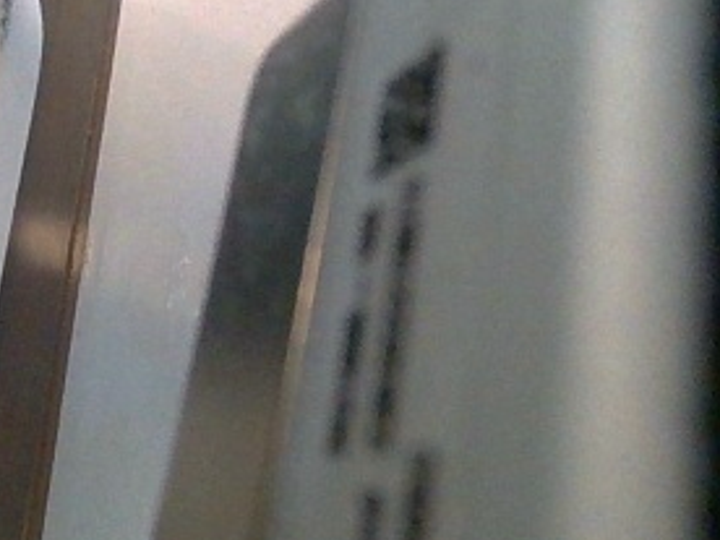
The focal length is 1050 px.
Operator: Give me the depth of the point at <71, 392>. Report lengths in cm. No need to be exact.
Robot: Approximately 28 centimeters.
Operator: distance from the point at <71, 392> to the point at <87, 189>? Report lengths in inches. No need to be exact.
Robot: Approximately 2 inches.
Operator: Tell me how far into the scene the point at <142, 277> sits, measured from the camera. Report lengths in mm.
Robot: Roughly 292 millimeters from the viewpoint.
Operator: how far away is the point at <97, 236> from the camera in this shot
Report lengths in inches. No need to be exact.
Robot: 12 inches.
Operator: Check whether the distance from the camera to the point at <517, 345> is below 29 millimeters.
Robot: No.
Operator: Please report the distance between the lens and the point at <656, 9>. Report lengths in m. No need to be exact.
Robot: Depth: 0.06 meters.
